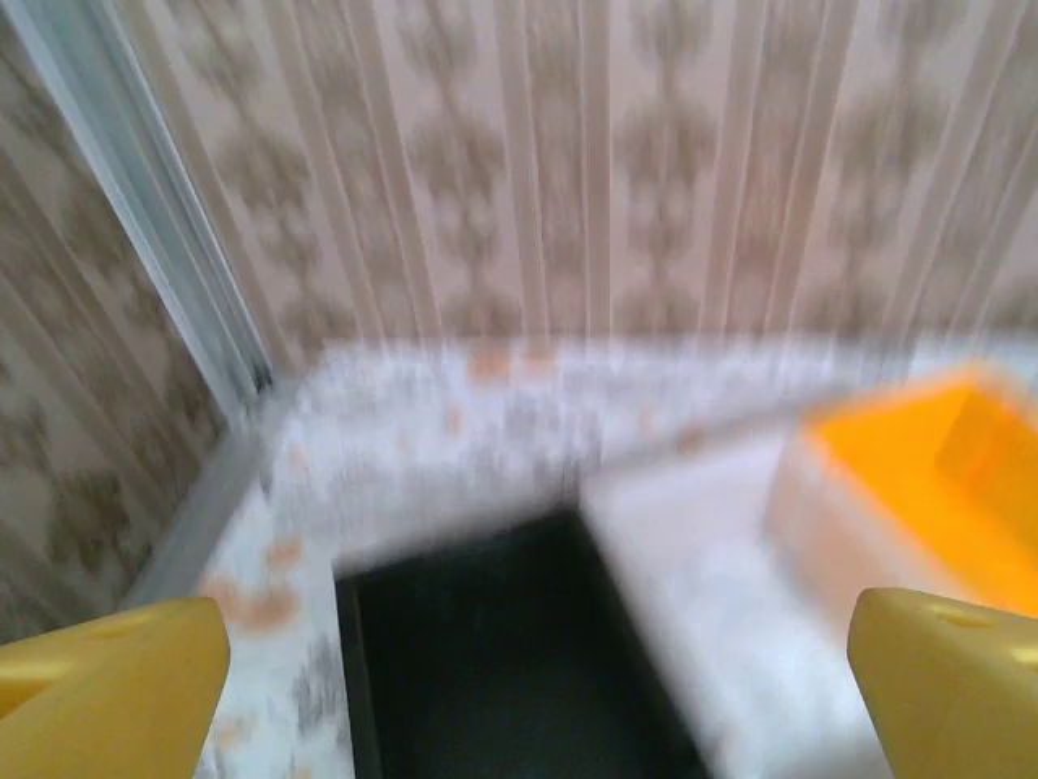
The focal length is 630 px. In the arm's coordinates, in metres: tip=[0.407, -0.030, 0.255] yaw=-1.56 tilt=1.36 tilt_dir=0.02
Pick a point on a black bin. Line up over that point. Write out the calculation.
Black bin: pixel (438, 633)
Where the gripper would land: below the image
Offset right in the image ≈ -0.065 m
Offset up in the image ≈ 0.132 m
Image right, in the arm's axes = (cos(yaw), sin(yaw)) = (cos(-1.56), sin(-1.56)) = (0.011, -1.000)
Image up, in the arm's axes = (-sin(yaw), cos(yaw)) = (1.000, 0.011)
Move = offset right * image right + offset up * image up = -0.065 * (0.011, -1.000) + 0.132 * (1.000, 0.011) = (0.131, 0.066) m
Target = tip + move = (0.407, -0.030) + (0.131, 0.066) = (0.538, 0.036) m
Length of the move = sqrt(0.131^2 + 0.066^2) = 0.147 m
Lined up already (within 0.02 m)? 0.147 >= 0.02, so no
